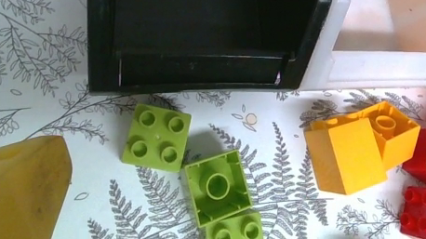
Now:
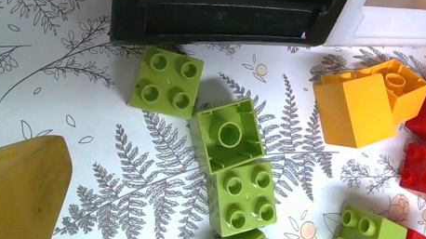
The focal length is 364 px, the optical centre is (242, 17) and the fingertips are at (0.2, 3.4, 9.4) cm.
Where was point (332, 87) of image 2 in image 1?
[321, 133]
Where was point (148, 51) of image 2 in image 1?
[138, 108]
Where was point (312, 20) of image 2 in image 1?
[283, 67]
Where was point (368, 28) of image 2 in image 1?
[342, 72]
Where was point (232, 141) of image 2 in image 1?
[220, 193]
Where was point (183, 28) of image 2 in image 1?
[158, 78]
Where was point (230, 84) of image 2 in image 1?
[220, 134]
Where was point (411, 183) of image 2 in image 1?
[411, 229]
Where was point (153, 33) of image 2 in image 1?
[128, 85]
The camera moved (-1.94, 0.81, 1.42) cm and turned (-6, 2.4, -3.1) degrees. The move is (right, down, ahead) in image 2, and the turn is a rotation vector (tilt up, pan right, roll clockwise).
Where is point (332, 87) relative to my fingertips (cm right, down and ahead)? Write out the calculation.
In image 1: (321, 133)
Lens distortion: small
Corrected for the turn = (321, 133) rotated by (6, -2.4, 3.1) degrees = (298, 95)
Disparity in x = 298 − 332 = -34 px
Pixels from centre = 298 − 242 = 56 px
Depth = (focal length × move right − pixels from centre × move ahead) ÷ disparity = (364 × (-1.94) − 56 × 1.42) ÷ (-34) = (-706.16 − 79.52) ÷ (-34) = -785.68 ÷ (-34) = 23.1 cm
Right of the camera = (x − centre x) × depth ÷ focal length = (332 − 242) × 23.1 ÷ 364 = 5.7 cm
Down from the camera = (y − centre y) × depth ÷ focal length = (87 − 17) × 23.1 ÷ 364 = 4.4 cm
Offset = (right, down, depth) − fingertips = (5.7, 4.4, 23.1) − (0.2, 3.4, 9.4) = (5.5, 1.0, 13.7) cm
Between the fingers? no
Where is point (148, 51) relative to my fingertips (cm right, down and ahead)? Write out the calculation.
In image 1: (138, 108)
Lens distortion: small
Corrected for the turn = (138, 108) rotated by (6, -2.4, 3.1) degrees = (120, 63)
Disparity in x = 120 − 148 = -28 px
Pixels from centre = 120 − 242 = -122 px
Depth = (focal length × move right − pixels from centre × move ahead) ÷ disparity = (364 × (-1.94) − (-122) × 1.42) ÷ (-28) = (-706.16 − (-173.24)) ÷ (-28) = -532.92 ÷ (-28) = 19.0 cm
Right of the camera = (x − centre x) × depth ÷ focal length = (148 − 242) × 19.0 ÷ 364 = -4.9 cm
Down from the camera = (y − centre y) × depth ÷ focal length = (51 − 17) × 19.0 ÷ 364 = 1.8 cm
Offset = (right, down, depth) − fingertips = (-4.9, 1.8, 19.0) − (0.2, 3.4, 9.4) = (-5.1, -1.6, 9.6) cm
Between the fingers? no
